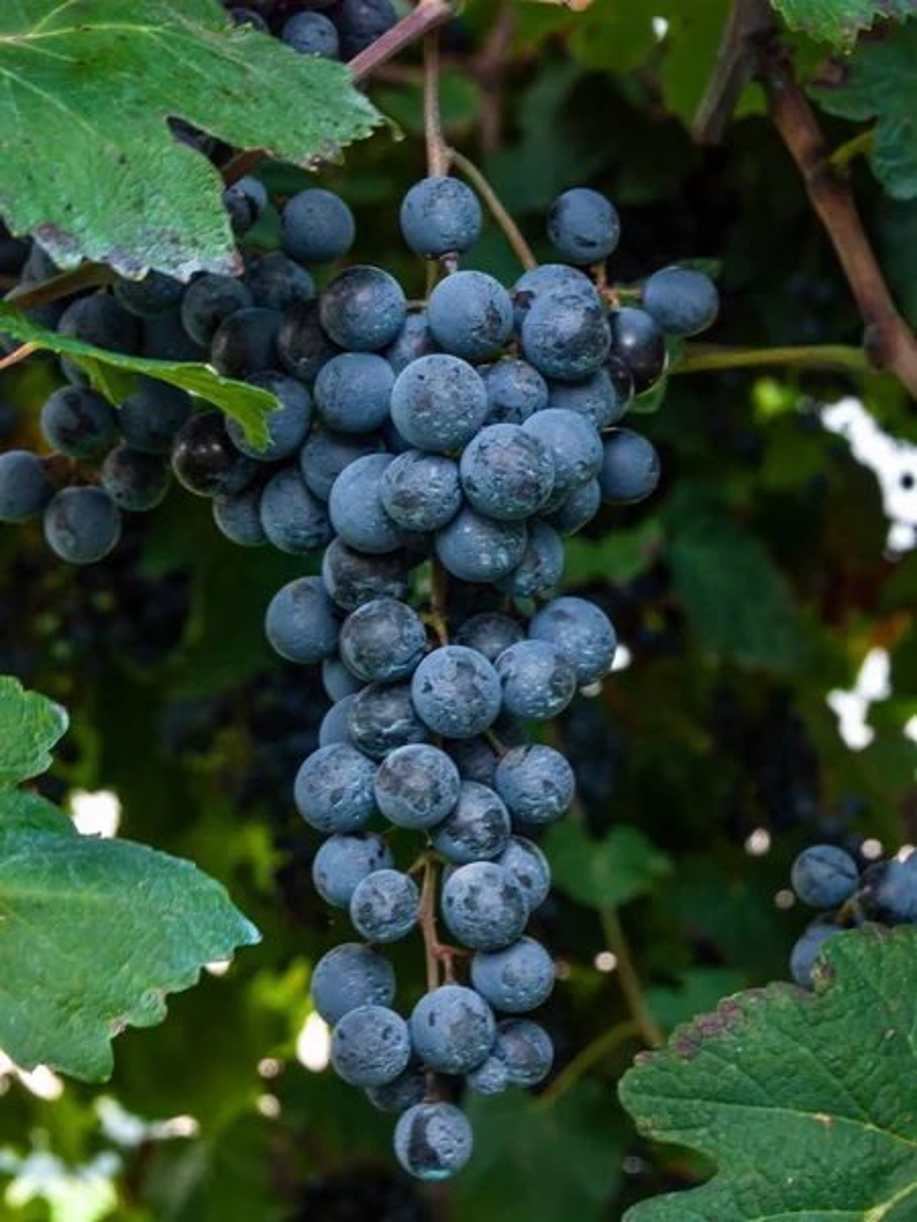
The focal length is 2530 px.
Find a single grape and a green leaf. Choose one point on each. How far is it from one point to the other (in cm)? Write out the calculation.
Single grape: at (439, 404), depth ≈ 41.1 cm
Green leaf: at (604, 864), depth ≈ 73.9 cm
Difference across the image ≈ 11.7 cm
Depth difference = 73.9 − 41.1 = 32.8 cm
Distance = √(difference across the image² + depth difference²) = √(11.7² + 32.8²) = 34.8 cm
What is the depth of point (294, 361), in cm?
44.2
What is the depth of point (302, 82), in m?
0.437
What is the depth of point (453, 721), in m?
0.407
